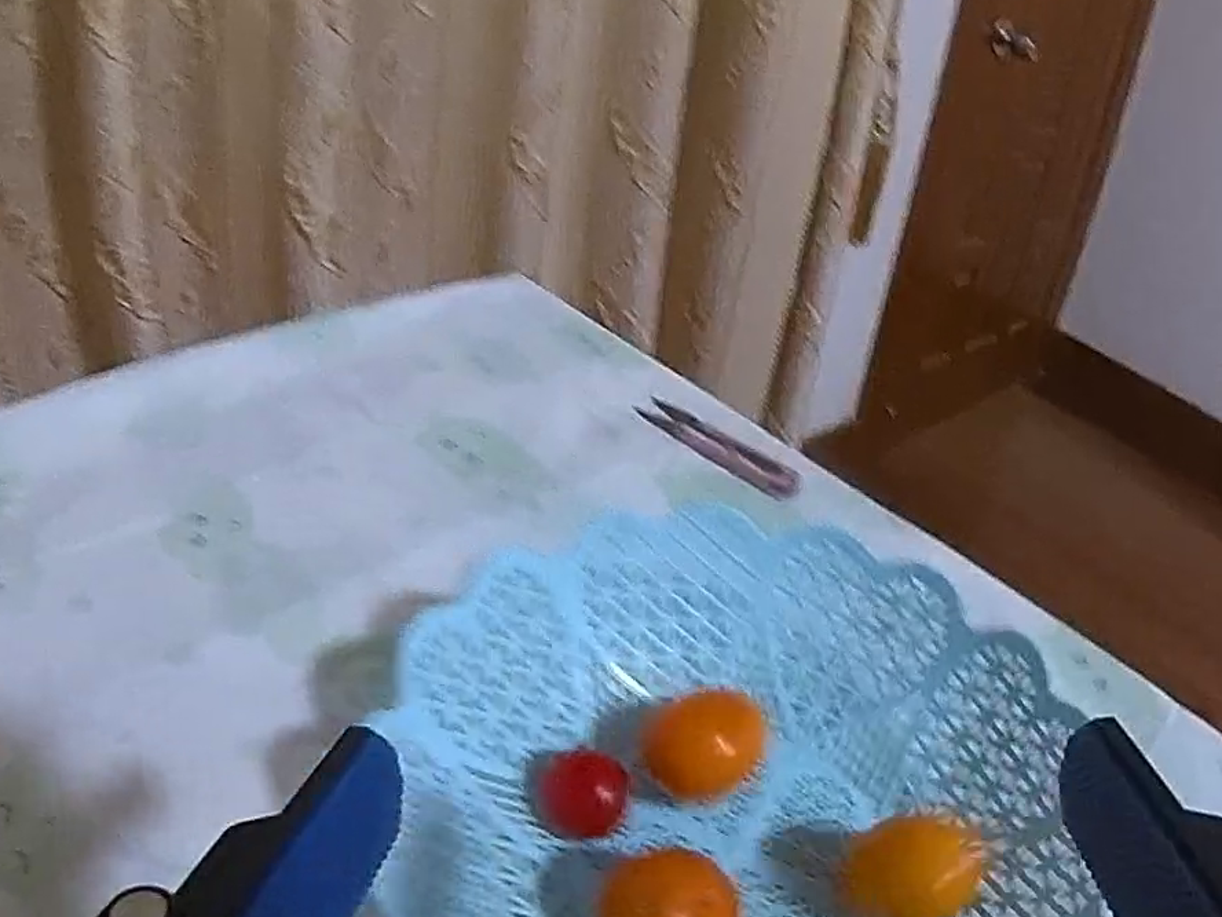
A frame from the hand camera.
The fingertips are 13.5 centimetres off the tabletop.
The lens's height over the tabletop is 23.8 centimetres.
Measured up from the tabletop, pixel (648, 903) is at 3.7 centimetres.
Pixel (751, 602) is 2.9 centimetres above the tabletop.
